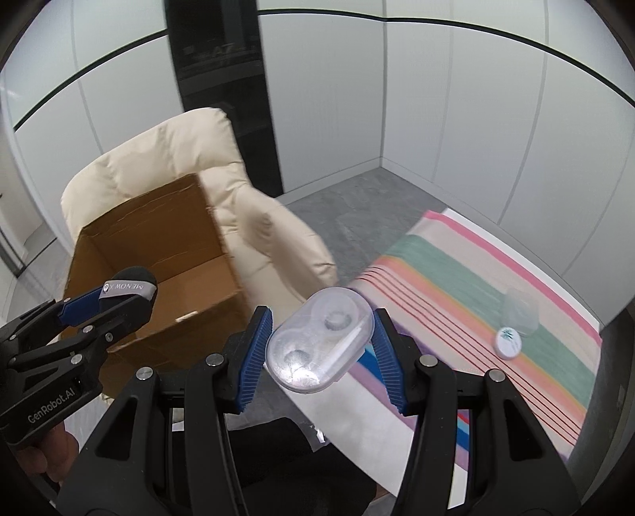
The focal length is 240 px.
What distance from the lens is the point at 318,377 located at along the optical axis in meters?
0.096

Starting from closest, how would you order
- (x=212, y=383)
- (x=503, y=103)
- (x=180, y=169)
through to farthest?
(x=212, y=383)
(x=180, y=169)
(x=503, y=103)

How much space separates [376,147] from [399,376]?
163.0cm

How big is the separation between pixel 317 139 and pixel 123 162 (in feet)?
3.224

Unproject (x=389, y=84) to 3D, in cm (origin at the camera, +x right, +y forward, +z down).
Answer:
(42.6, 116.2, -98.8)

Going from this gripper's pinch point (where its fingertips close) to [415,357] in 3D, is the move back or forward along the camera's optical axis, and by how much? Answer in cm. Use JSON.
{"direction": "back", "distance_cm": 5.3}

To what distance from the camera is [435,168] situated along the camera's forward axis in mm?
1240

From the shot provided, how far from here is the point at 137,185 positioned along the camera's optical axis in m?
0.474

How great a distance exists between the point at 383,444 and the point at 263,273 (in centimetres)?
39.9

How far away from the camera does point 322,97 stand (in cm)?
105.3

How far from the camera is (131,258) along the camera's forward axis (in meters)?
0.413

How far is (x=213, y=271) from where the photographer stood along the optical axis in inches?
19.81

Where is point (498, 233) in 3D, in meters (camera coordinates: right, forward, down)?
(0.968, 1.052, -0.092)

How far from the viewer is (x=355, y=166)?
1.494 meters

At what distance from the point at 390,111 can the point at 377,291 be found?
4.349 ft

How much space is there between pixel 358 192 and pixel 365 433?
131.0 centimetres

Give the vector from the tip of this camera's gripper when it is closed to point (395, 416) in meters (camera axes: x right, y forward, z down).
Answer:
(0.104, 0.133, 0.186)

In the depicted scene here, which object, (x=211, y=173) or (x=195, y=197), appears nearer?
(x=195, y=197)

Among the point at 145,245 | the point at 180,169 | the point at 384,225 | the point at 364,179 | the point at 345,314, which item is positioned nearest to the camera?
the point at 345,314

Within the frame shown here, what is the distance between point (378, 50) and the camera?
100.0 centimetres

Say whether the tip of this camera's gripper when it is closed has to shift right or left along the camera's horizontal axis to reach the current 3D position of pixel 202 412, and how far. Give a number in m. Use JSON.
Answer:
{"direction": "left", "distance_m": 0.032}

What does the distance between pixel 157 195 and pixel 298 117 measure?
903mm

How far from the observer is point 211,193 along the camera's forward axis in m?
0.558

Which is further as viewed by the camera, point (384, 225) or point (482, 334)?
point (384, 225)

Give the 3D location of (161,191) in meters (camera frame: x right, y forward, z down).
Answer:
(-0.287, 0.374, -0.108)

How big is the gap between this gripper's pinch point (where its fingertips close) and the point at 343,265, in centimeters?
92.7
